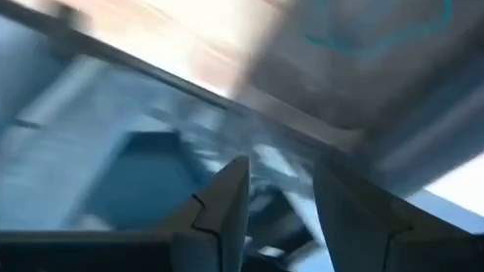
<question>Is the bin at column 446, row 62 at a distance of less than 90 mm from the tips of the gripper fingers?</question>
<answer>No.</answer>
